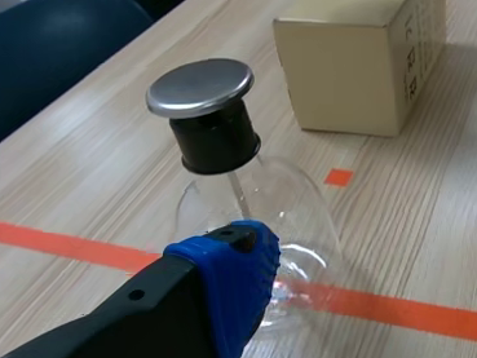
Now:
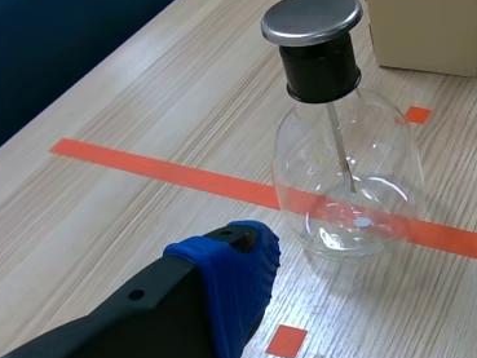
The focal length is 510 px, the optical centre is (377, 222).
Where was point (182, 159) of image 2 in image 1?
[93, 233]
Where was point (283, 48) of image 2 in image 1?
[173, 120]
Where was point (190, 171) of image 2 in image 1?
[100, 246]
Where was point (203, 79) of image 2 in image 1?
[120, 148]
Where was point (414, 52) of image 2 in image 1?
[334, 115]
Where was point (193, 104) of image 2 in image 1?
[107, 174]
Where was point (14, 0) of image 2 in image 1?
out of view
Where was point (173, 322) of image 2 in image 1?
on the gripper
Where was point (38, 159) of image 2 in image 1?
out of view
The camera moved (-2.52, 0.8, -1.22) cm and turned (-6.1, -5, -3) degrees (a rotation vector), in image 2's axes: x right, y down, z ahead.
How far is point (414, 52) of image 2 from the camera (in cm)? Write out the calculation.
In image 1: (334, 115)
Lens distortion: small
Corrected for the turn = (334, 115) rotated by (6.1, 5, 3) degrees = (385, 56)
Disparity in x = 385 - 414 = -29 px
Pixels from centre = 385 - 377 = 8 px
Depth = (focal length × move right - pixels from centre × move ahead) / disparity = (510 × (-2.52) - 8 × (-1.22)) / (-29) = (-1285.2 - (-9.76)) / (-29) = -1275.44 / (-29) = 44.0 cm
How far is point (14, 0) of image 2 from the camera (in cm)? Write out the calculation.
In image 1: out of view, so can't triangulate
Estimated depth ≈ 56.8 cm
